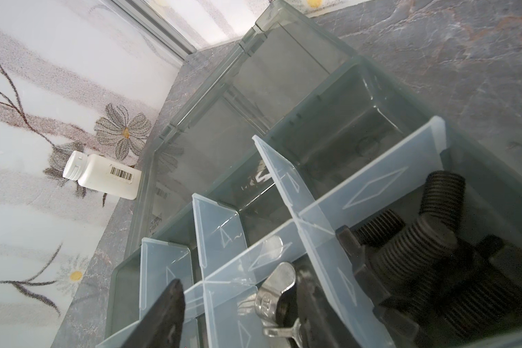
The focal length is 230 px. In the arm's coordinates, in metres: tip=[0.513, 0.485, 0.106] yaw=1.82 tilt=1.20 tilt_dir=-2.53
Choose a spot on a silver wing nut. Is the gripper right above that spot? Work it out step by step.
Silver wing nut: pixel (279, 300)
Where the gripper would land: (328, 303)
Offset right in the image ≈ -0.024 m
Offset up in the image ≈ 0.002 m
Image right, in the arm's axes = (cos(yaw), sin(yaw)) = (cos(1.82), sin(1.82)) = (-0.247, 0.969)
Image up, in the arm's axes = (-sin(yaw), cos(yaw)) = (-0.969, -0.247)
Move = offset right × image right + offset up × image up = -0.024 × (-0.247, 0.969) + 0.002 × (-0.969, -0.247) = (0.004, -0.024) m
Goal = tip + move = (0.513, 0.485) + (0.004, -0.024) = (0.517, 0.461) m
Distance to move = √(0.004² + (-0.024)²) = 0.024 m
Lined up (within 0.02 m)? 0.024 ≥ 0.02, so no
